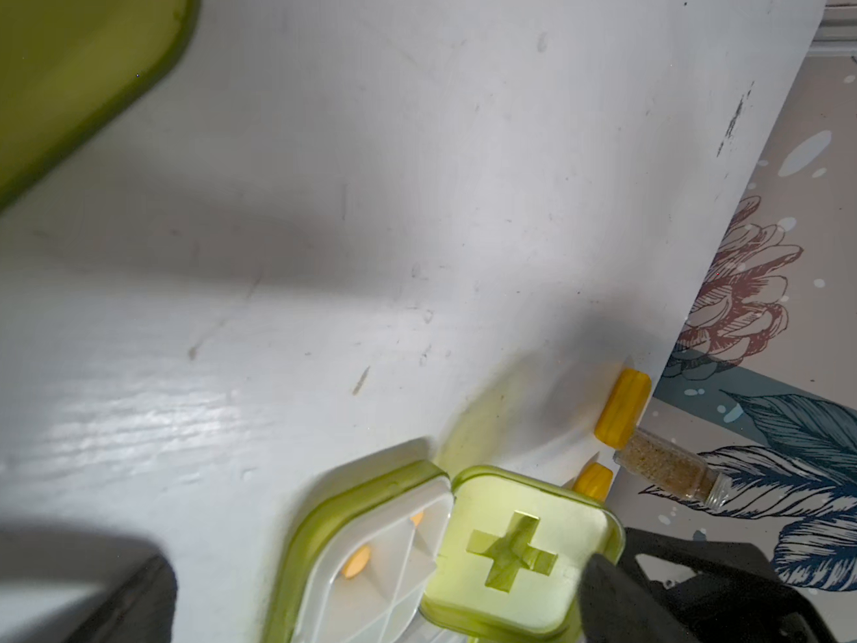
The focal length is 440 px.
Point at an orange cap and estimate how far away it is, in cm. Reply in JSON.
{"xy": [630, 418], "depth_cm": 39.6}
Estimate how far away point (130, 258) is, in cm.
6.9
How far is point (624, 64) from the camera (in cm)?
17.5
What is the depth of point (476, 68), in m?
0.11
